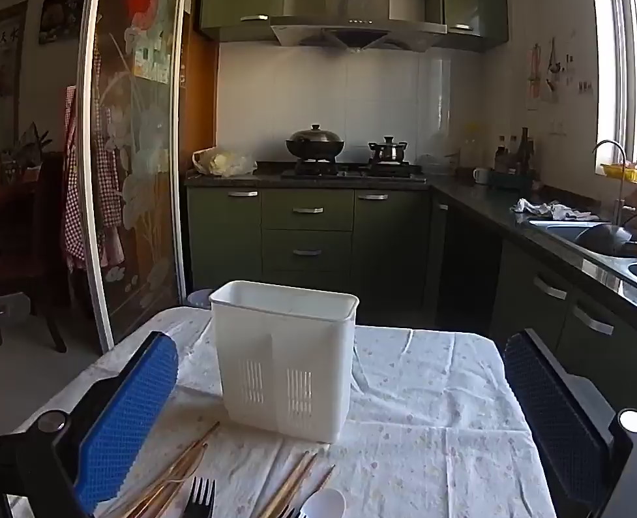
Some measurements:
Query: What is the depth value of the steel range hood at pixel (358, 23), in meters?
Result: About 1.845 meters
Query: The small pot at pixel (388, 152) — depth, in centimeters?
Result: About 219.0 centimeters
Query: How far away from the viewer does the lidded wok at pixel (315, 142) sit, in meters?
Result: About 2.099 meters
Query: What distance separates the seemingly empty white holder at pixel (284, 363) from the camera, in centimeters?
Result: About 39.1 centimeters
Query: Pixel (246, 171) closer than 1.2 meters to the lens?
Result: No
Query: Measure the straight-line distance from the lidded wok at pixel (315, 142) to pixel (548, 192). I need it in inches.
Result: About 48.8 inches
